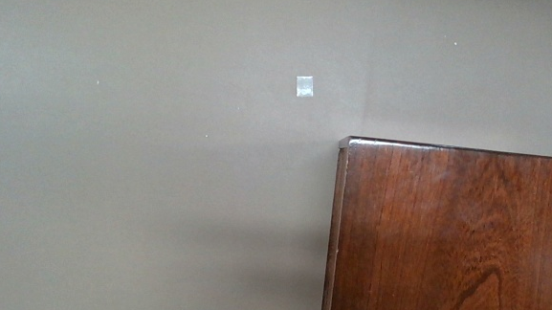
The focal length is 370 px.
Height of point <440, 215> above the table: 0mm
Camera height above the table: 357mm
